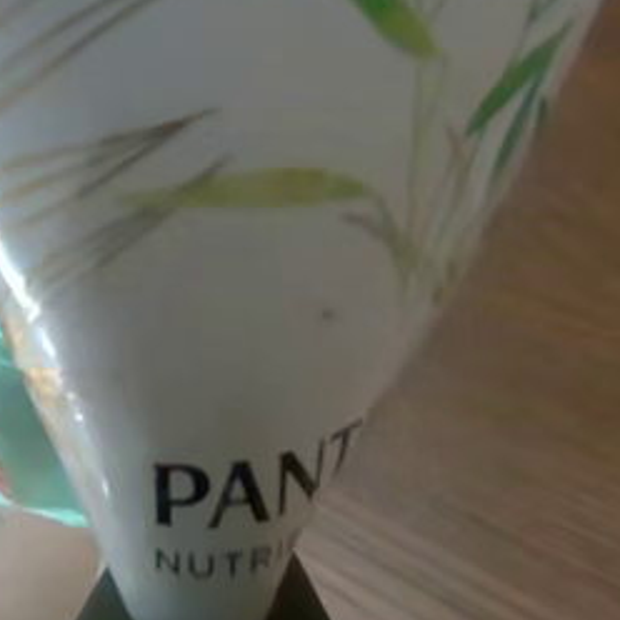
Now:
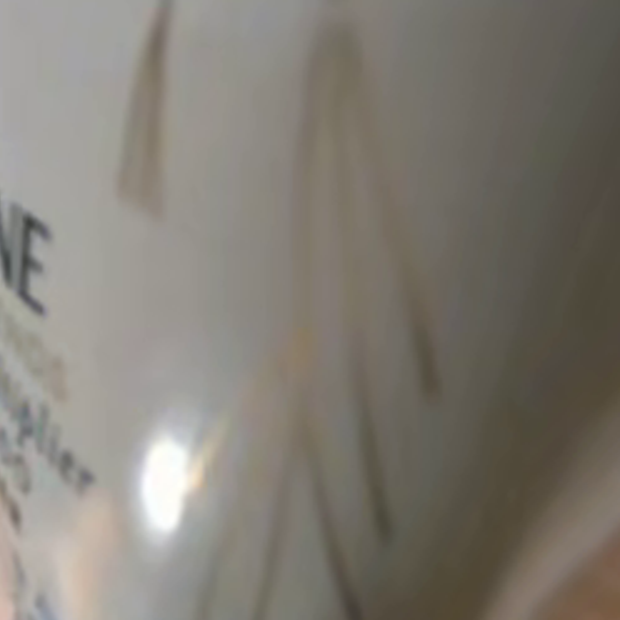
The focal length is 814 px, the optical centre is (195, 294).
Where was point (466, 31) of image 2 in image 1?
out of view
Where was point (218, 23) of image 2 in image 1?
out of view
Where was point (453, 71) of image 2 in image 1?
out of view
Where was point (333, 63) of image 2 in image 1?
out of view
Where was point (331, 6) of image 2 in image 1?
out of view
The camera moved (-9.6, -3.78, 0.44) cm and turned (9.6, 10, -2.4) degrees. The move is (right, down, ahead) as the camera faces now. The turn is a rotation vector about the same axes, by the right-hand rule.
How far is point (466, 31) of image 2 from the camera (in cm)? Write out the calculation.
Same point in image 1: out of view, so can't triangulate
Depth by eye ≈ 15.5 cm
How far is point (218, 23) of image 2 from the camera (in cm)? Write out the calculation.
Same point in image 1: out of view, so can't triangulate
Depth by eye ≈ 14.6 cm
